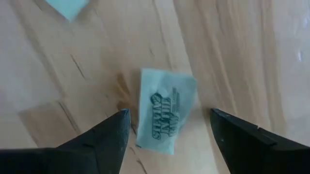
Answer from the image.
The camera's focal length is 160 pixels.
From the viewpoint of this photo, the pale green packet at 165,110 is 100 mm away.
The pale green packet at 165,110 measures 33 mm across.
